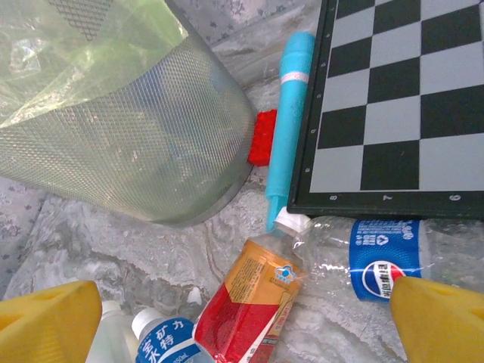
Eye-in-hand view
Is the checkerboard at (401, 98) neither right of the centre nor in the exact middle of the photo?
=> no
In a y-up frame laid over the photo, is the y component of the offset vector from the red-labelled bottle at (249, 302) toward the teal tube negative or positive?
=> positive
With a gradient filter shading the upper part of the frame, which of the red-labelled bottle at (249, 302) or the teal tube receives heavier shading?
=> the teal tube
Would telling the robot to swing its gripper leftward in the camera frame send it toward it or away from it, with respect to the teal tube?
=> away from it
